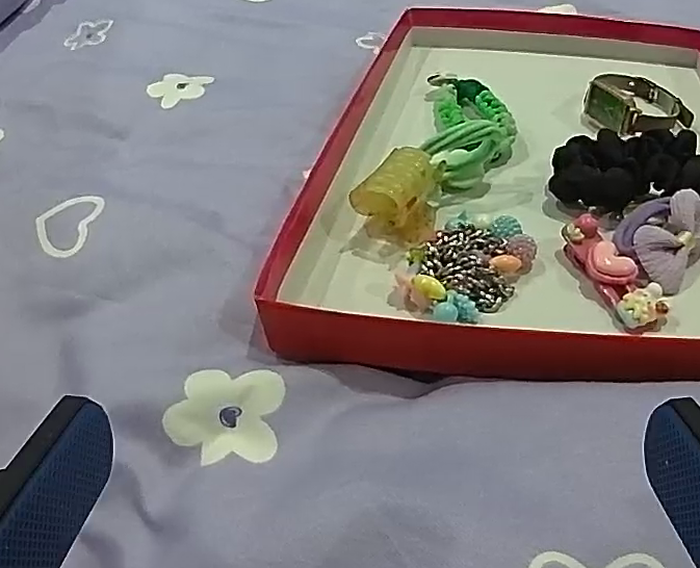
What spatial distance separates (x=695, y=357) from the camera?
7.32 inches

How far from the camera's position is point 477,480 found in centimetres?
17.0

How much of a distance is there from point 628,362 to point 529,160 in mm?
154

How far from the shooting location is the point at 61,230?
29.4 cm

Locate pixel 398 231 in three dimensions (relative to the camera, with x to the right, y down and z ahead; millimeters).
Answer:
(21, -23, 279)

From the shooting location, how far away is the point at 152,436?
0.219m

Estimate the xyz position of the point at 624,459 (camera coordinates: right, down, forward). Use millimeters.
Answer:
(77, 51, 167)

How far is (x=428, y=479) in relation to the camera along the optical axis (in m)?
0.174

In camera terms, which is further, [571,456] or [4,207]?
[4,207]

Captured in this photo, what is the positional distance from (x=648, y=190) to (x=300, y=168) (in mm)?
173

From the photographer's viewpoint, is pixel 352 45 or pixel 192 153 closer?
pixel 192 153

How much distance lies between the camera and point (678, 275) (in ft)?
0.776

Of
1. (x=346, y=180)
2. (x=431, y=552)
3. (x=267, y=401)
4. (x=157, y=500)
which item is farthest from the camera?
(x=346, y=180)

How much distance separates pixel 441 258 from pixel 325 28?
0.260 m

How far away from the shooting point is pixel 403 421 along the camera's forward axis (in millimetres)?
204

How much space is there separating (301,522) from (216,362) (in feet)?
0.270

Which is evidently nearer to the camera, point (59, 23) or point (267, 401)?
point (267, 401)

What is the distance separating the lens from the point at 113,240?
285mm

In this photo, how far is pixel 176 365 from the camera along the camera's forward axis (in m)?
0.237

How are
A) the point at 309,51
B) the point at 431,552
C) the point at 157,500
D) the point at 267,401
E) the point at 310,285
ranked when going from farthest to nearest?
the point at 309,51
the point at 310,285
the point at 267,401
the point at 157,500
the point at 431,552

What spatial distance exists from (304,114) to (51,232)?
158mm

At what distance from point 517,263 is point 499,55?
0.717 feet

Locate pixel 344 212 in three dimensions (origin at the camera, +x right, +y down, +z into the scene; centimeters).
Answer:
(-0.3, -3.3, 29.7)
